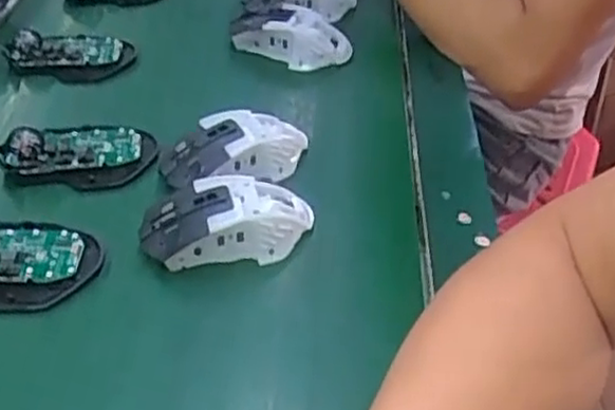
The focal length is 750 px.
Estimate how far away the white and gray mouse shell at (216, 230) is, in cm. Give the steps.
Edge pixels: (140, 227), (314, 215)
True size ≈ 11.9 cm
Apparent size = √((314 - 140)² + (227 - 215)²) = 174 px
Depth = focal length · true size / apparent size = 750 · 11.9 / 174 = 51.3 cm
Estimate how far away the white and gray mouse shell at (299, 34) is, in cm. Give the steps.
Edge pixels: (238, 17), (350, 59)
True size ≈ 11.3 cm
Apparent size = √((350 - 238)² + (59 - 17)²) = 120 px
Depth = focal length · true size / apparent size = 750 · 11.3 / 120 = 70.6 cm
